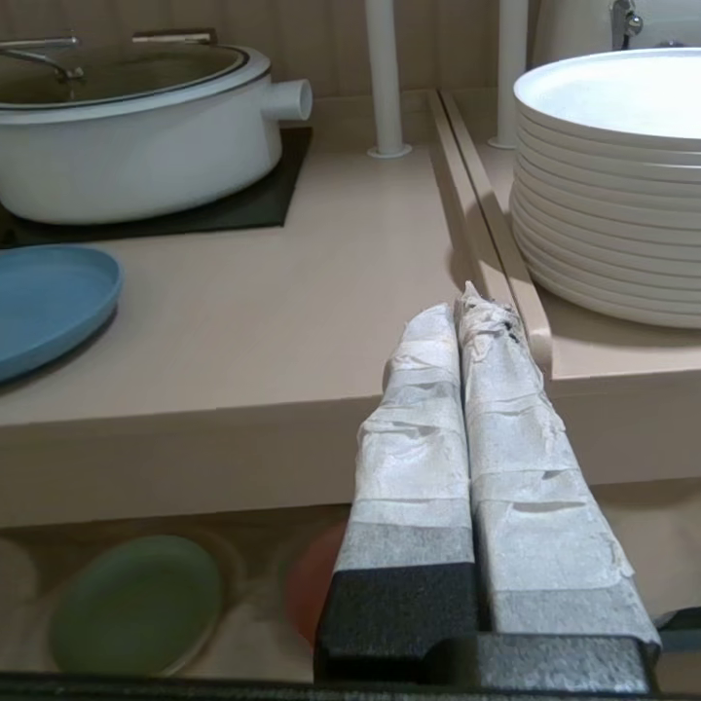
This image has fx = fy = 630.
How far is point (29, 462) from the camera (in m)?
0.390
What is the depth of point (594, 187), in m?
0.376
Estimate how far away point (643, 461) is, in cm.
41.0
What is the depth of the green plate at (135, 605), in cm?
75.3
